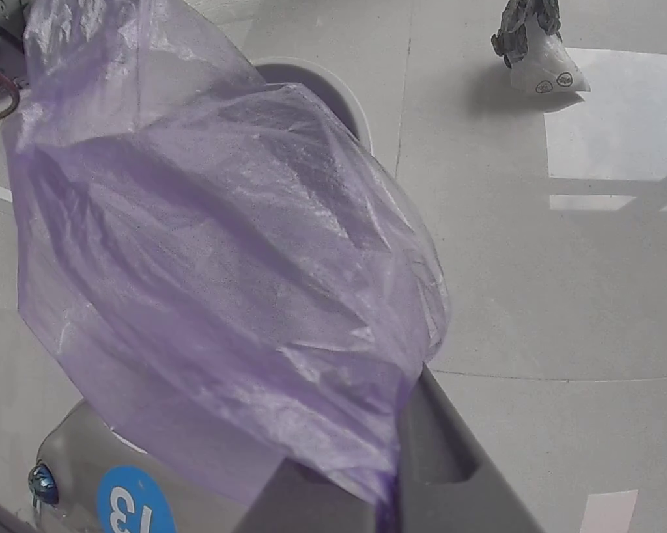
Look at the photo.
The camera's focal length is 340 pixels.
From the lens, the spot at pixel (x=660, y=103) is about thirty centimetres away.
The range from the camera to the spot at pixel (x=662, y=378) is thirty centimetres.
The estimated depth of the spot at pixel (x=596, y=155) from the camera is thirty-four centimetres.
